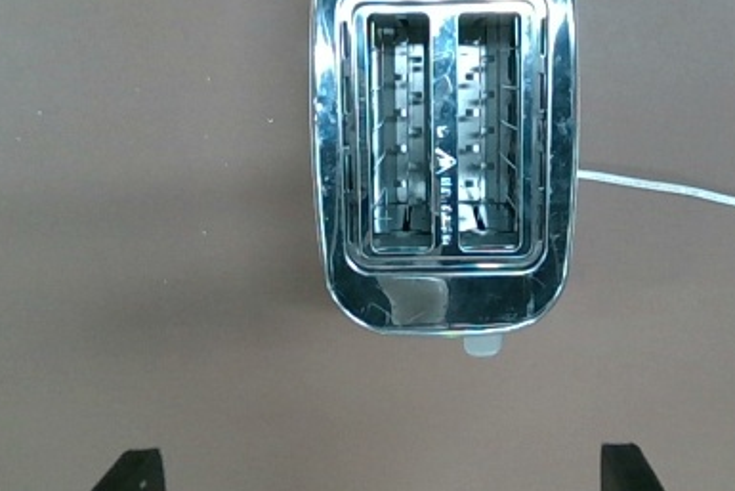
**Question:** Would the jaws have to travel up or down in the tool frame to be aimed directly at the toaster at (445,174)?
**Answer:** Up.

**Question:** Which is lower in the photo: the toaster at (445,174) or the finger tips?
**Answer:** The finger tips.

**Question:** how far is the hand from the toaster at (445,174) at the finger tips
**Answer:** 282 mm.

